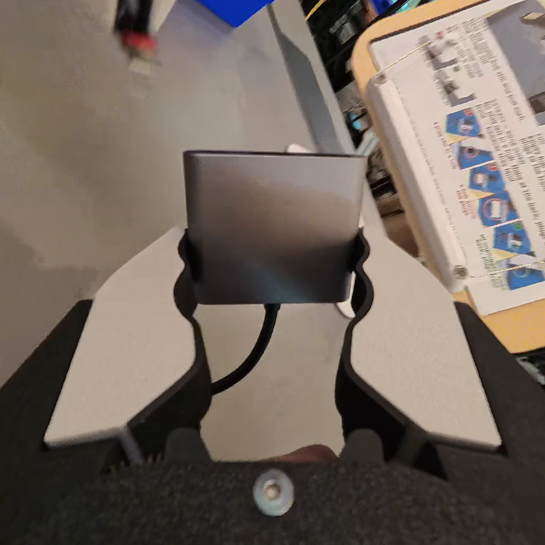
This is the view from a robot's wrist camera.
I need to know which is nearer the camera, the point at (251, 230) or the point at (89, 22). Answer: point at (251, 230)
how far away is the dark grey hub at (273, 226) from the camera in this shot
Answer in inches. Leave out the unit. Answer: 4.4
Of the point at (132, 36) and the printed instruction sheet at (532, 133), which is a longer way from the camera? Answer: printed instruction sheet at (532, 133)
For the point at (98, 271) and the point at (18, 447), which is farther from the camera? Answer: point at (98, 271)
